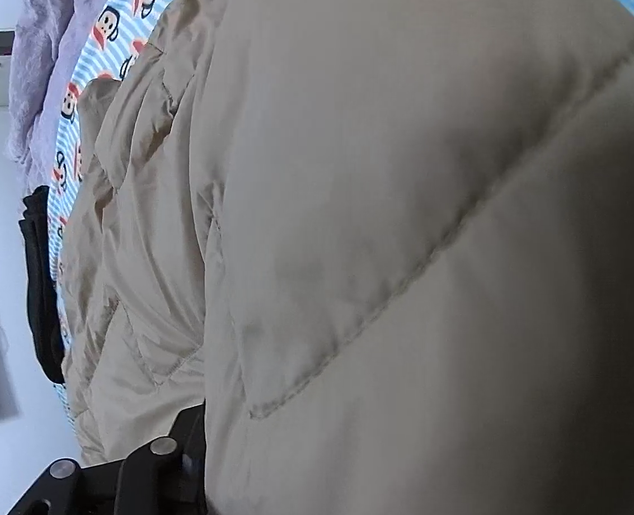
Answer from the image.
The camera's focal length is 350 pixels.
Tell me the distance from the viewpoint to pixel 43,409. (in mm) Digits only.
1208

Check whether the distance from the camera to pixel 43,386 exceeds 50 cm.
Yes.

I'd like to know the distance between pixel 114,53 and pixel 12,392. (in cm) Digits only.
175

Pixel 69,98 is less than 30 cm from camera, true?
No.

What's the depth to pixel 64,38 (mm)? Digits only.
488

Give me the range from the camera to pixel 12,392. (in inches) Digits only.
44

